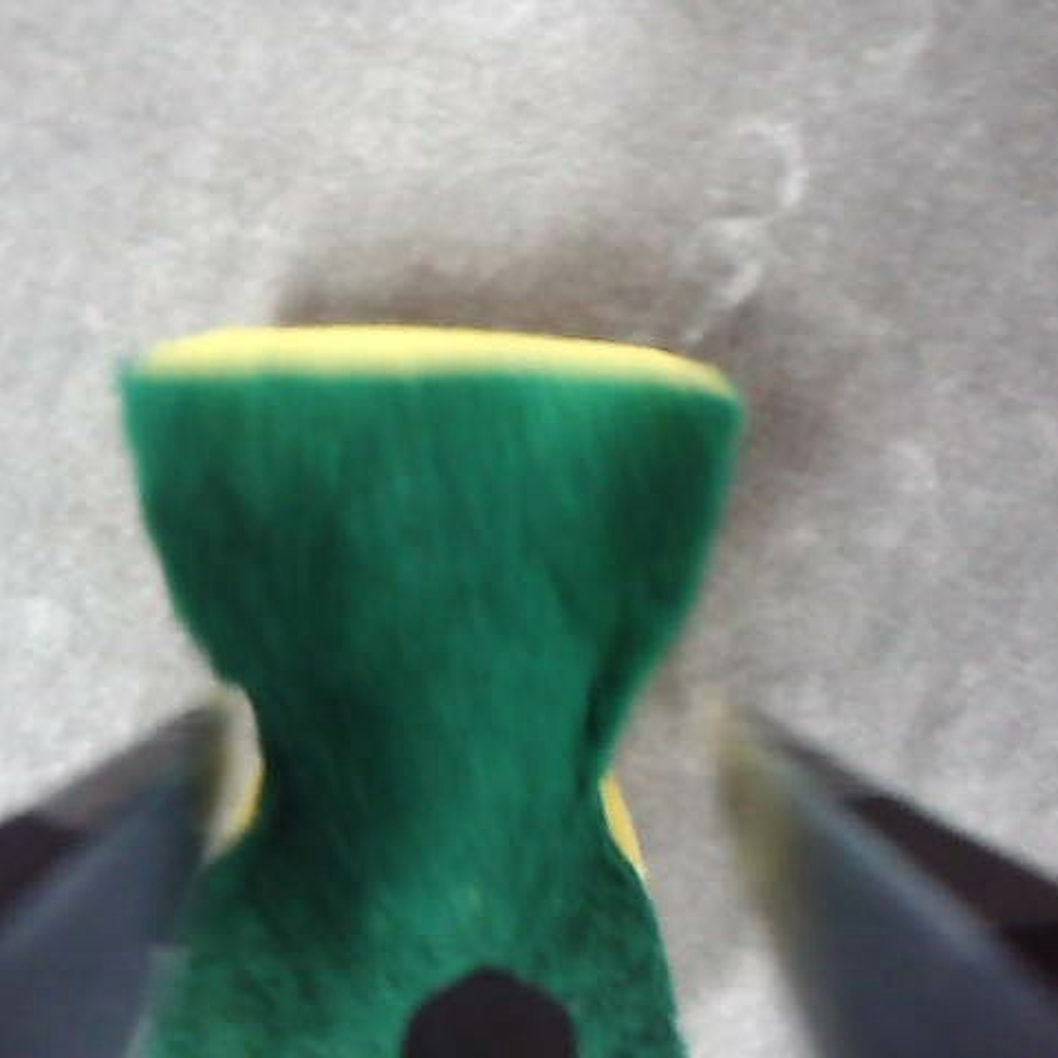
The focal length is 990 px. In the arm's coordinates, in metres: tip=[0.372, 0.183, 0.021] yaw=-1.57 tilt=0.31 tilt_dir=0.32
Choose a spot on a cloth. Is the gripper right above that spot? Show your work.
Cloth: at (433, 662)
Spot straight below the gripper: (472, 717)
Gap right in the image ≈ -0.002 m
Gap up in the image ≈ 0.013 m
Image right, in the arm's axes = (cos(yaw), sin(yaw)) = (cos(-1.57), sin(-1.57)) = (0.001, -1.000)
Image up, in the arm's axes = (-sin(yaw), cos(yaw)) = (1.000, 0.001)
Move = gap right × image right + gap up × image up = -0.002 × (0.001, -1.000) + 0.013 × (1.000, 0.001) = (0.013, 0.002) m
Target = tip + move = (0.372, 0.183) + (0.013, 0.002) = (0.385, 0.185) m
Length of the move = √(0.013² + 0.002²) = 0.013 m
Lined up (within 0.02 m)? 0.013 < 0.02, so yes
